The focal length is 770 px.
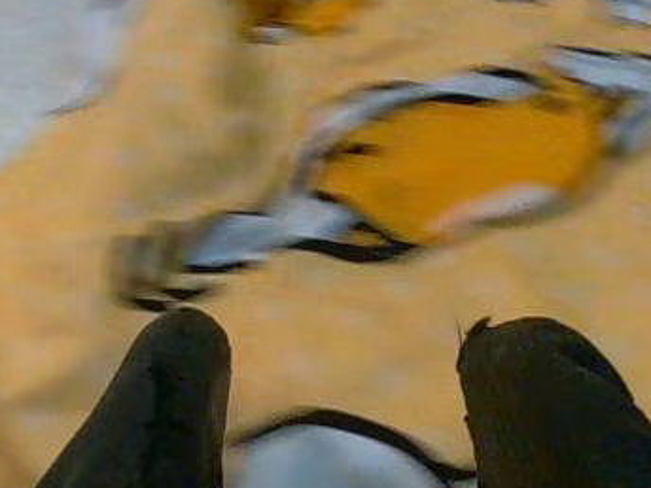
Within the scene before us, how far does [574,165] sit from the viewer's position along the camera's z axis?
1.068ft

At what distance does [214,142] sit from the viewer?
325 mm

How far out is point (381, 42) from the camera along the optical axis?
17.21 inches

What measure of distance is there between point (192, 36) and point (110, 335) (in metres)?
0.161

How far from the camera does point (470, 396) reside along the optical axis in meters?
0.101

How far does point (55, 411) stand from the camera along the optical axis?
248mm

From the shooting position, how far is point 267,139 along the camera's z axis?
0.359 metres

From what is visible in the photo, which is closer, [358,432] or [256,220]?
[358,432]

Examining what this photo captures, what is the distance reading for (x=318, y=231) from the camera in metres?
0.299

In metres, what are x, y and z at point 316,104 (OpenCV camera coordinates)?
(-0.005, -0.070, 0.392)

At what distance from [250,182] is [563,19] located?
21.1cm

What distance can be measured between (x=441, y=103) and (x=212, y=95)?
0.113 m

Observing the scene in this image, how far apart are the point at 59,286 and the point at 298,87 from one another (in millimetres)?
187

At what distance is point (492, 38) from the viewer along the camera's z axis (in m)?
0.423

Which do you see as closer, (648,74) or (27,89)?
(648,74)

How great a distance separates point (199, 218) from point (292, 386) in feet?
0.283

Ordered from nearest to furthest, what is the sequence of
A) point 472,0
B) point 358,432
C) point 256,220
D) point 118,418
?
point 118,418 < point 358,432 < point 256,220 < point 472,0

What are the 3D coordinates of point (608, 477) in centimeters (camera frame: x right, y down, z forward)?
(2.5, 2.1, 6.7)

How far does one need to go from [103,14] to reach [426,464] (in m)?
0.309

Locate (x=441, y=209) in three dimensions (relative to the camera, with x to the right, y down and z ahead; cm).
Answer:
(4.7, -1.3, 31.6)

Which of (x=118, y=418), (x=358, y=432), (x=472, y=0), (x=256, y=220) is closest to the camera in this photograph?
(x=118, y=418)

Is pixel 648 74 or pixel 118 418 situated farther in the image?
pixel 648 74

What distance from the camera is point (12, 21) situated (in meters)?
0.612
